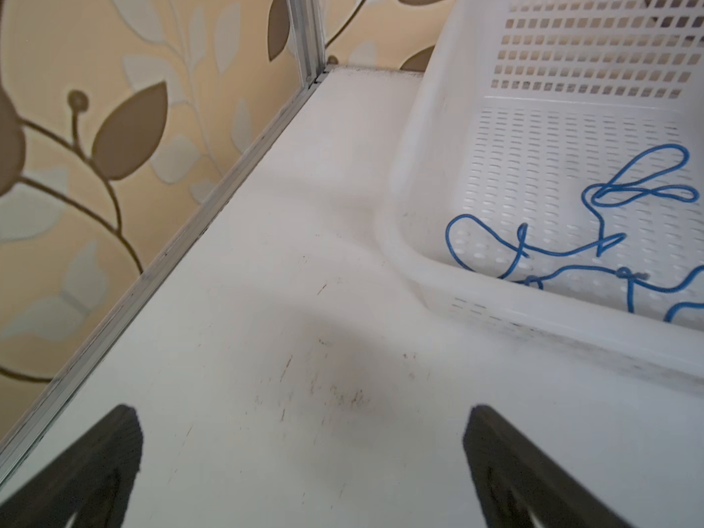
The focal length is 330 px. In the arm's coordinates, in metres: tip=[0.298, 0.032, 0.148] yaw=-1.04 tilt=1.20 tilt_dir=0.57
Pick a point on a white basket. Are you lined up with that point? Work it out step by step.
White basket: at (574, 73)
Spot straight below the gripper: (332, 490)
Gap right in the picture ≈ 0.287 m
Gap up in the picture ≈ 0.333 m
Picture right, in the arm's axes = (cos(yaw), sin(yaw)) = (cos(-1.04), sin(-1.04)) = (0.506, -0.862)
Picture up, in the arm's axes = (-sin(yaw), cos(yaw)) = (0.862, 0.506)
Move = gap right * picture right + gap up * picture up = 0.287 * (0.506, -0.862) + 0.333 * (0.862, 0.506) = (0.432, -0.079) m
Target = tip + move = (0.298, 0.032) + (0.432, -0.079) = (0.730, -0.047) m
Distance to move = sqrt(0.432^2 + (-0.079)^2) = 0.439 m
Lined up (within 0.02 m)? 0.439 >= 0.02, so no
